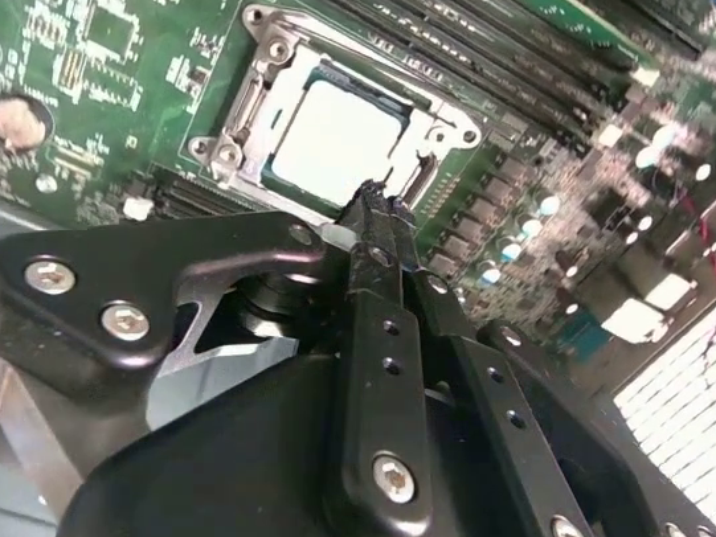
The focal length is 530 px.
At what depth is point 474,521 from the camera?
71mm

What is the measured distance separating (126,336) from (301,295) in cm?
4.7

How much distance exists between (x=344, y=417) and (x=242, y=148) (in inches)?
6.18

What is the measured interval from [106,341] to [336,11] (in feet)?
0.512

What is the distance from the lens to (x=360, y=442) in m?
0.065

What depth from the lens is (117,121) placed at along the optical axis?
0.202 meters

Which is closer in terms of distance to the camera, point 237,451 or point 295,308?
point 237,451

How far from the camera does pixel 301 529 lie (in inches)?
2.35

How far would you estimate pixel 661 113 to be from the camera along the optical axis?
209mm

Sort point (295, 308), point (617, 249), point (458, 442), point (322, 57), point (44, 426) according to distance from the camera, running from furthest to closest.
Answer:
point (617, 249) → point (322, 57) → point (295, 308) → point (458, 442) → point (44, 426)

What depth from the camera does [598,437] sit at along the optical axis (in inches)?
3.80

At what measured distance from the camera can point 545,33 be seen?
19.0 centimetres

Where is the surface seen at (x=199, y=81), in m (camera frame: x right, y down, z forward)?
(-0.060, -0.071, 0.195)

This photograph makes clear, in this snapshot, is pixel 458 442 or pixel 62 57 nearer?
pixel 458 442

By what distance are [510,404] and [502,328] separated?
0.035 metres

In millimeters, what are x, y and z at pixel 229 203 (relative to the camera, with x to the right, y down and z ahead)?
(-55, -28, 223)

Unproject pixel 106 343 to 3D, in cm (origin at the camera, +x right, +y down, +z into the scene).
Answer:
(-3.1, 0.9, 6.5)

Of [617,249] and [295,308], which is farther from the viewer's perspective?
[617,249]

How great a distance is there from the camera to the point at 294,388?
0.078m

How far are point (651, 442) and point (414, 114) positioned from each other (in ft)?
0.538

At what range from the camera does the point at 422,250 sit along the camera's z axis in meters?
0.241

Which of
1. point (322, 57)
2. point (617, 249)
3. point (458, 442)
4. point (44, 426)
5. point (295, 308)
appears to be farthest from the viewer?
point (617, 249)

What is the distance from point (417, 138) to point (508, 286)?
92mm
